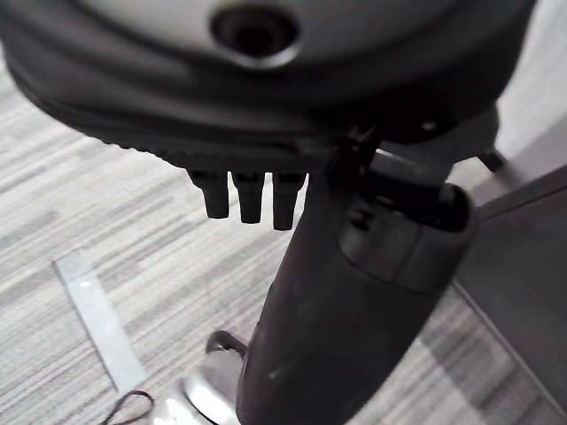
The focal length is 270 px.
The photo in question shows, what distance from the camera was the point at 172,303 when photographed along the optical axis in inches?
23.58

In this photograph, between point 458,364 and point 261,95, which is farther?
point 458,364

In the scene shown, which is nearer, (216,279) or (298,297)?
(298,297)

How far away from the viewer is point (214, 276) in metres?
0.623

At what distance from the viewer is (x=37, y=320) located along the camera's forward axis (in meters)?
0.572

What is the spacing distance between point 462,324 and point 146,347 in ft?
2.306

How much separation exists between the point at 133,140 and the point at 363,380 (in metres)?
0.108

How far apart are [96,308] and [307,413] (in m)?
0.638

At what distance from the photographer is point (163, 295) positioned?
23.78 inches

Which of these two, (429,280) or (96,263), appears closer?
(429,280)

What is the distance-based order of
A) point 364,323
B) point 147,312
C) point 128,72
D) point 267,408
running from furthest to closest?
point 147,312 → point 267,408 → point 364,323 → point 128,72

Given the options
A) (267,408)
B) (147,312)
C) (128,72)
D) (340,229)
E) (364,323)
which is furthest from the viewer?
(147,312)

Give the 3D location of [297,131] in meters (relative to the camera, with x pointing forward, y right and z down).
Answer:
(0.048, 0.003, -0.016)

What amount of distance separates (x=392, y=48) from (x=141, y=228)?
2.358 feet

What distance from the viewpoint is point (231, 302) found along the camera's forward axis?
605 millimetres

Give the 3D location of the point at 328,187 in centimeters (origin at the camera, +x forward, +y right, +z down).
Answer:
(6.4, 1.1, -0.8)

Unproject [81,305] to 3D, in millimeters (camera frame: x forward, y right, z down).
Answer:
(587, -441, 184)

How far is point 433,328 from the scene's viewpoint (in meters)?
0.610

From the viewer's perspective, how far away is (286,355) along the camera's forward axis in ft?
0.356

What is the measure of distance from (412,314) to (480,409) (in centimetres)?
73.5

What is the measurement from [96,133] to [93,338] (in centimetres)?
68.5

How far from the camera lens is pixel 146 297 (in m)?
0.600

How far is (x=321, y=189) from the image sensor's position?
0.066 metres
